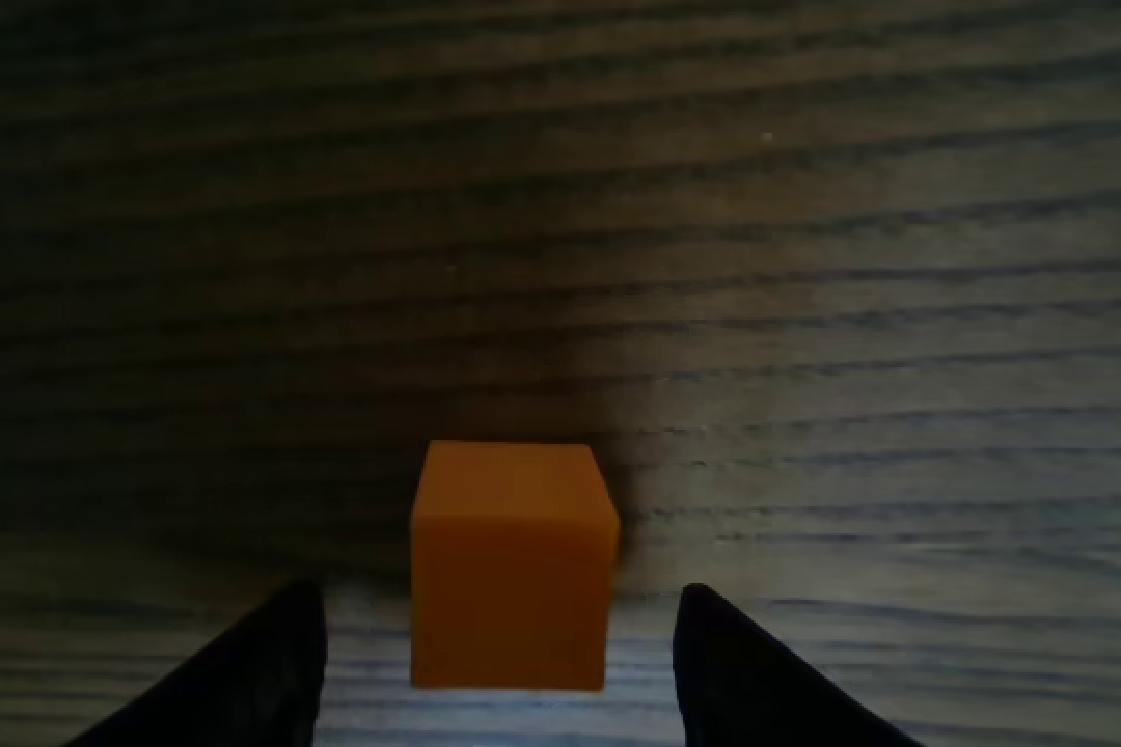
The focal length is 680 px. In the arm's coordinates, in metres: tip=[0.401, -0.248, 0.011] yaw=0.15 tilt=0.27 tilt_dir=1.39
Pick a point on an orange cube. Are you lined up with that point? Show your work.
Orange cube: at (515, 565)
Going straight down, the gripper lands at: (493, 624)
Error right in the picture ≈ 0.002 m
Error up in the picture ≈ 0.014 m
Picture right, in the arm's axes = (cos(yaw), sin(yaw)) = (cos(0.15), sin(0.15)) = (0.989, 0.149)
Picture up, in the arm's axes = (-sin(yaw), cos(yaw)) = (-0.149, 0.989)
Move = error right × picture right + error up × picture up = 0.002 × (0.989, 0.149) + 0.014 × (-0.149, 0.989) = (0.000, 0.014) m
Goal = tip + move = (0.401, -0.248) + (0.000, 0.014) = (0.401, -0.234) m
Distance to move = √(0.000² + 0.014²) = 0.014 m
Lined up (within 0.02 m)? 0.014 < 0.02, so yes
